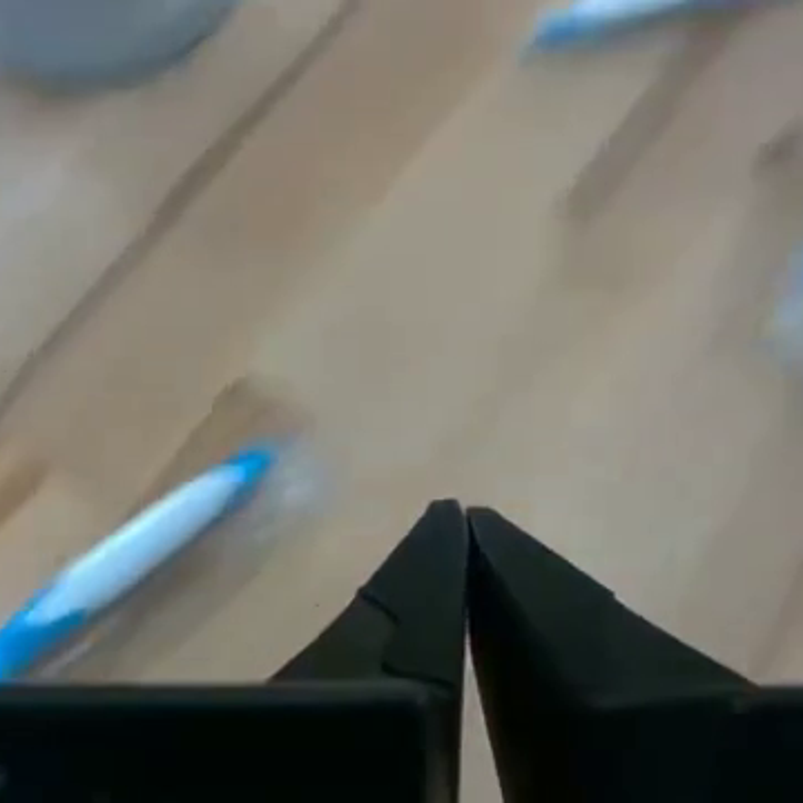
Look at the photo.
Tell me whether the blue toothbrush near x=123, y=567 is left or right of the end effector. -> left
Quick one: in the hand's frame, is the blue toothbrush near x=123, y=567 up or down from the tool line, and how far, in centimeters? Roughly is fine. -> 4 down
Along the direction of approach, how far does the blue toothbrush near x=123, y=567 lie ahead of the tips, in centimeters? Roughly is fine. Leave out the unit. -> 6
